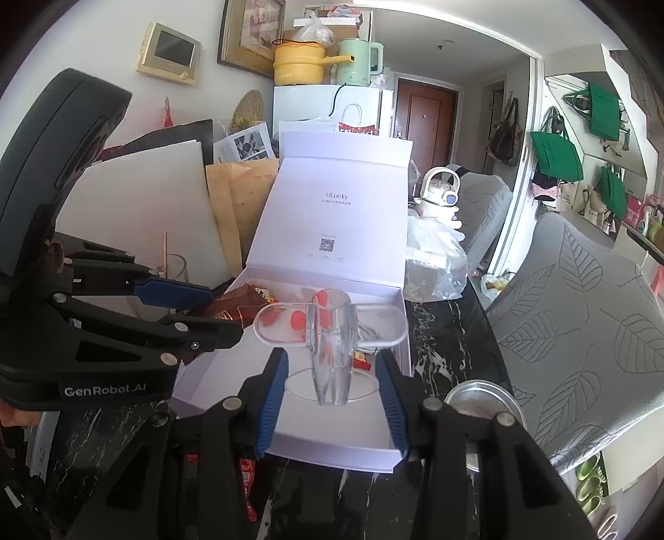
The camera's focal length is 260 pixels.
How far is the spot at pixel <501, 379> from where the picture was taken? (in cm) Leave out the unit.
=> 27.7
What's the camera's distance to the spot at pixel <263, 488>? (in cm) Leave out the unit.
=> 16.8
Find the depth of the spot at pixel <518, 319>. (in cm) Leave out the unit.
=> 39.9
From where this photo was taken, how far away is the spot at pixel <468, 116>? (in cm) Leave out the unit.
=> 255.4
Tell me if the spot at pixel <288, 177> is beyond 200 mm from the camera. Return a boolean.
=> True
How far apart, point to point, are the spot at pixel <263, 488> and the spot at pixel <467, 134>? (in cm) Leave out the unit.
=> 389.3
